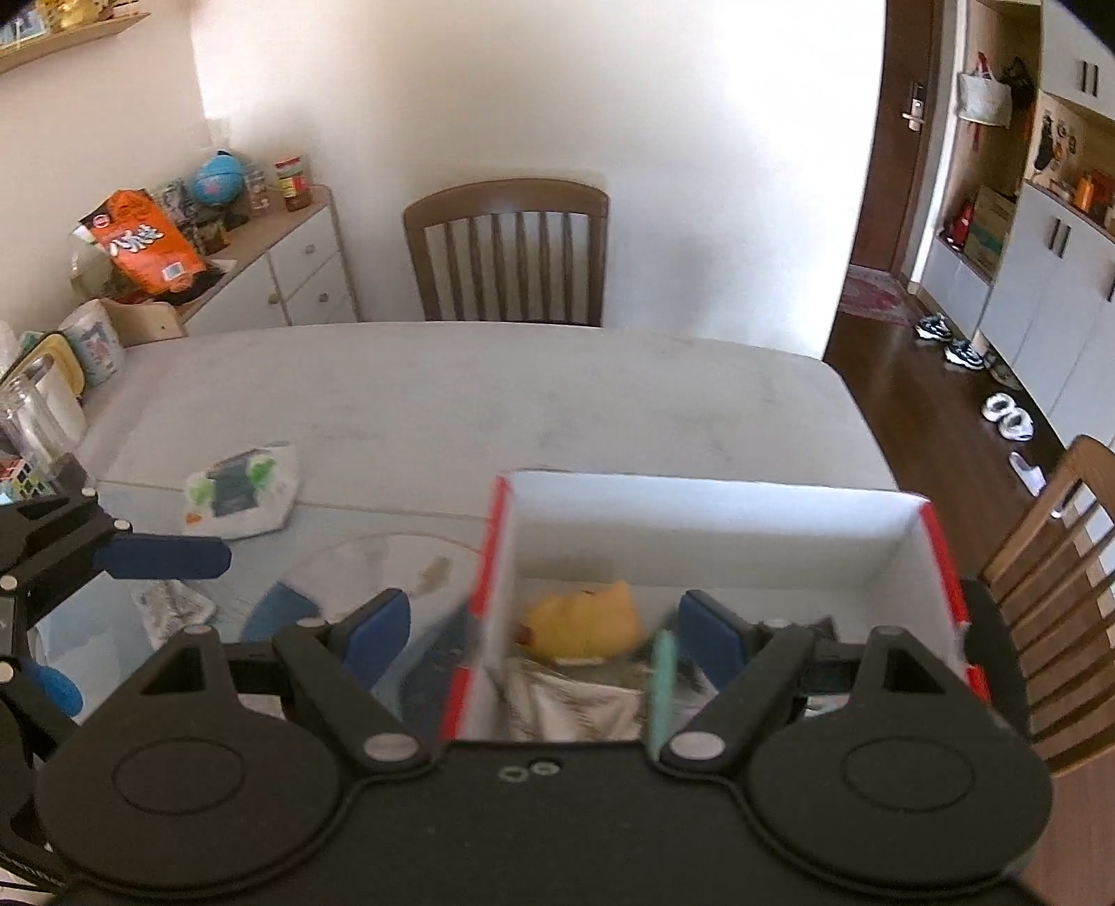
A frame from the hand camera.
Where in the image can you see the pale table? If it isn't there, say "missing".
=> (488, 391)
What's the depth to the red-edged white box @ (704, 516)? Reply in plain English. If it isn't there, say "missing".
=> Seen from the camera, the red-edged white box @ (704, 516) lies at a depth of 30.7 cm.
Where in the image can you see a yellow toy? If it isn't there, say "missing".
=> (586, 617)
